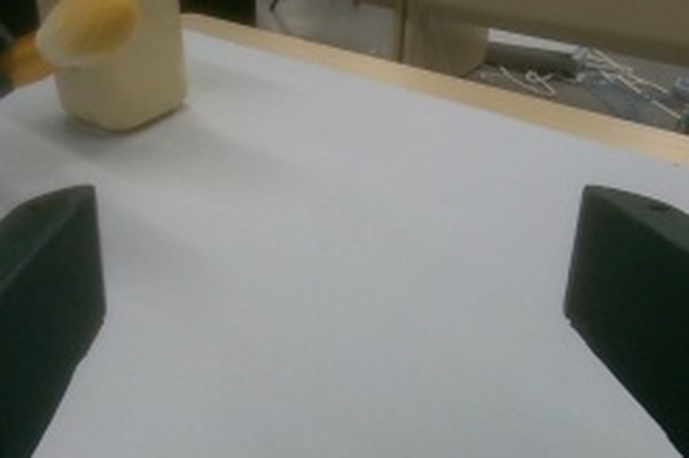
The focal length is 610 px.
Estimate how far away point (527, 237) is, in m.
0.332
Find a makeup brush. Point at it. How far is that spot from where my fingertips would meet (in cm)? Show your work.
Where the fingertips would meet: at (325, 212), depth ~ 11.2 cm
Makeup brush: at (85, 29), depth ~ 30.5 cm
Forward = object depth - fingertip depth = 30.5 - 11.2 = 19.3 cm
Right of the fingertips ~ -10.4 cm
Down from the fingertips ~ -8.0 cm
Straight-line distance = sqrt(forward**2 + right**2 + down**2) = sqrt(19.3**2 + (-10.4)**2 + (-8.0)**2) = 23.3 cm
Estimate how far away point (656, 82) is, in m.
2.065
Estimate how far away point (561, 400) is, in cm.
24.0
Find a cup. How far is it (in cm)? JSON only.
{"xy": [122, 88], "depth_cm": 43.2}
